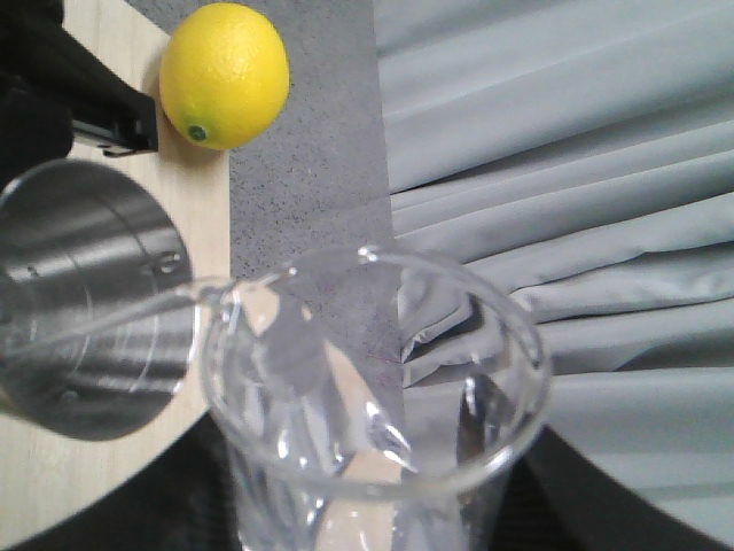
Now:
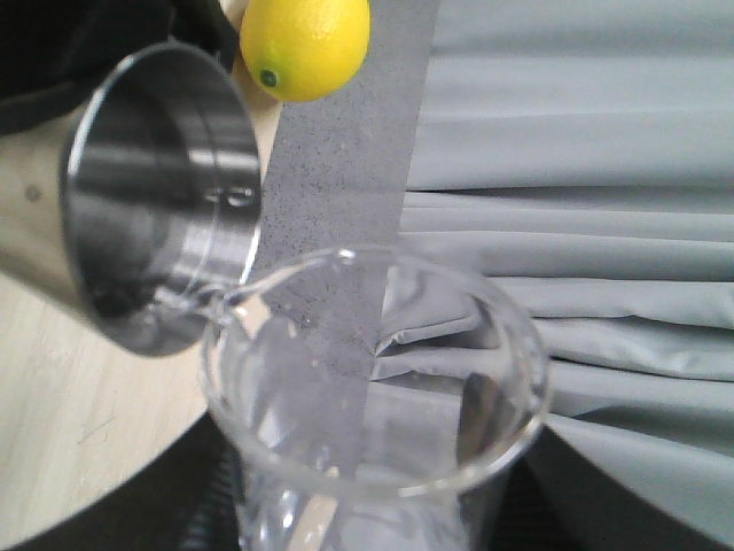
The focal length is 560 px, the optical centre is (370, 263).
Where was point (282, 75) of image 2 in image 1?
[209, 126]
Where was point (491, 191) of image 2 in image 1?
[473, 170]
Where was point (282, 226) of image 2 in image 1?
[267, 267]
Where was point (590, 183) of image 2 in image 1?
[567, 134]
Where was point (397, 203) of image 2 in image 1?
[384, 209]
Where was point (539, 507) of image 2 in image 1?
on the gripper
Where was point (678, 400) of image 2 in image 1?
[714, 324]
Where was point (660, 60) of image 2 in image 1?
out of view
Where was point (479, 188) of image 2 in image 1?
[461, 171]
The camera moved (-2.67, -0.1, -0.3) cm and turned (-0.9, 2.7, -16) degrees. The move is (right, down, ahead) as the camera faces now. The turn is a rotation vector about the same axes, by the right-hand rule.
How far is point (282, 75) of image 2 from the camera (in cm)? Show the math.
Same point in image 1: (209, 126)
Lens distortion: small
Corrected for the turn = (209, 126) rotated by (0.9, -2.7, 16) degrees = (226, 71)
Shift in x = 226 - 282 = -56 px
Pixels from centre = 226 - 370 = -144 px
Depth = (focal length × move right - pixels from centre × move ahead) / shift = (560 × (-2.67) - (-144) × (-0.3)) / (-56) = (-1495.2 - 43.2) / (-56) = -1538.4 / (-56) = 27.5 cm
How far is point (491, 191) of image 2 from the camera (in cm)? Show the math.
Same point in image 1: (473, 170)
Lens distortion: small
Corrected for the turn = (473, 170) rotated by (0.9, -2.7, 16) degrees = (469, 190)
Shift in x = 469 - 491 = -22 px
Pixels from centre = 469 - 370 = 99 px
Depth = (focal length × move right - pixels from centre × move ahead) / shift = (560 × (-2.67) - 99 × (-0.3)) / (-22) = (-1495.2 - (-29.7)) / (-22) = -1465.5 / (-22) = 66.6 cm
